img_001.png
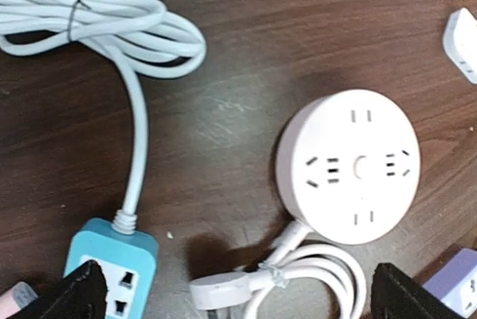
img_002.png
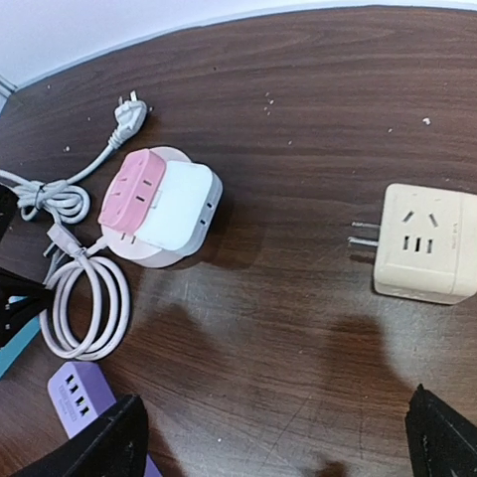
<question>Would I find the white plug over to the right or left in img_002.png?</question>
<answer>right</answer>
